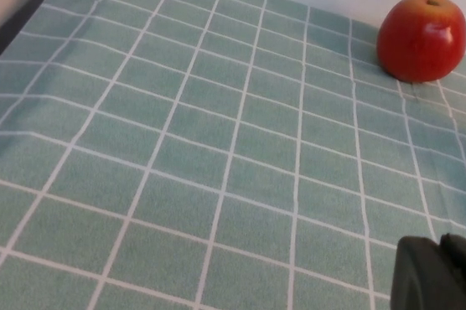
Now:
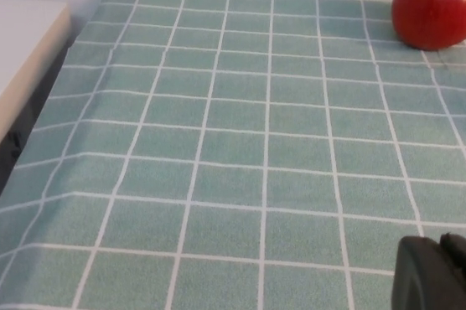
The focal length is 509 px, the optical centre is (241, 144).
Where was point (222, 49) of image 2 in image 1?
[209, 30]
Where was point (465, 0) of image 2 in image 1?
[450, 41]
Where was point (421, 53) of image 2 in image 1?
[397, 82]
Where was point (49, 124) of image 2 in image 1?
[15, 58]
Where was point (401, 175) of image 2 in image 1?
[358, 190]
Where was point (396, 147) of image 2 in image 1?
[358, 164]
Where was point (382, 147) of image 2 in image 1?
[345, 161]
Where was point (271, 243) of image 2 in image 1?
[223, 227]
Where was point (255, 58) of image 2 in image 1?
[239, 46]
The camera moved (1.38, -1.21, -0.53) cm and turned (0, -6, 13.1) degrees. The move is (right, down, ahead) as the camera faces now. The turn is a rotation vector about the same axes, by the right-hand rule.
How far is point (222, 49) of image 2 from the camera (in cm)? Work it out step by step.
In image 1: (209, 30)
Lens distortion: small
With the camera's turn undone = (209, 30) rotated by (0, 6, -13.1) degrees = (237, 35)
Disparity in x = 237 - 222 = 15 px
Pixels from centre = 237 - 241 = -4 px
Depth = (focal length * move right - pixels from centre * move ahead) / disparity = (509 * 1.38 - (-4) * (-0.53)) / 15 = (702.42 - 2.12) / 15 = 700.3 / 15 = 46.7 cm
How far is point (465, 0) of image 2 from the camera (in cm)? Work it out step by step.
In image 1: (450, 41)
Lens distortion: small
With the camera's turn undone = (450, 41) rotated by (0, 6, -13.1) degrees = (484, -17)
Disparity in x = 484 - 465 = 19 px
Pixels from centre = 484 - 241 = 243 px
Depth = (focal length * move right - pixels from centre * move ahead) / disparity = (509 * 1.38 - 243 * (-0.53)) / 19 = (702.42 - (-128.79)) / 19 = 831.21 / 19 = 43.7 cm
